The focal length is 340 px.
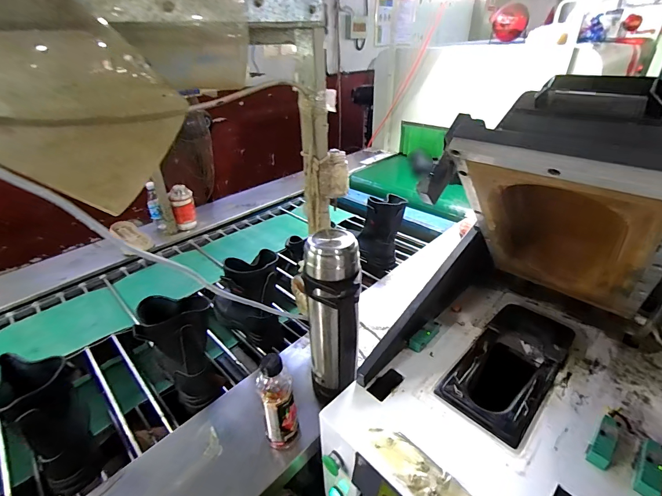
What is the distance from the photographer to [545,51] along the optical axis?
1.618m

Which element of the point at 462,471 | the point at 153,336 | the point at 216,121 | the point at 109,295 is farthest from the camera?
the point at 216,121

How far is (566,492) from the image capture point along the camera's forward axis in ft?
1.621

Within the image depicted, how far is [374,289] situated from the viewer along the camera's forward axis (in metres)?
1.129

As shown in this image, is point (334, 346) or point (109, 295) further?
point (109, 295)

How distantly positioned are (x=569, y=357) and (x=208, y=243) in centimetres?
123.1

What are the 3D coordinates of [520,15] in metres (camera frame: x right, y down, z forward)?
(1.109, -1.363, 2.012)

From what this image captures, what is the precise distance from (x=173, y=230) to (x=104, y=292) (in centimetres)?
35.2

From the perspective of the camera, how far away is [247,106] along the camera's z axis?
2.650 metres

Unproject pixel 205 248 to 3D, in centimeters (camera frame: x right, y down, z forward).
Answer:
(-50.0, 0.3, 136.9)

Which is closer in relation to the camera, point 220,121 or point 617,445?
point 617,445

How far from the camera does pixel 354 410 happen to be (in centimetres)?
61.0

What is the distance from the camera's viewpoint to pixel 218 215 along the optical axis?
5.294ft

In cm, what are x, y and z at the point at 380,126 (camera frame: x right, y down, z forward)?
(32.6, -80.0, 226.2)

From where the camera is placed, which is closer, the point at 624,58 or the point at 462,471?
the point at 462,471

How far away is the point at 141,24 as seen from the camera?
1.317ft

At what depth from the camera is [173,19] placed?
413mm

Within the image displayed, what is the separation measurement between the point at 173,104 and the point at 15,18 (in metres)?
0.163

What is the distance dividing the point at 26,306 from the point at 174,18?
1.052 meters

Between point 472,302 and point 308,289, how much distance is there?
438 millimetres

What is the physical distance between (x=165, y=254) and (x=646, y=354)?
141.9 cm

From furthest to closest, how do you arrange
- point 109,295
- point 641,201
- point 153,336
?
1. point 109,295
2. point 153,336
3. point 641,201

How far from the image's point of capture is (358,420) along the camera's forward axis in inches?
23.37
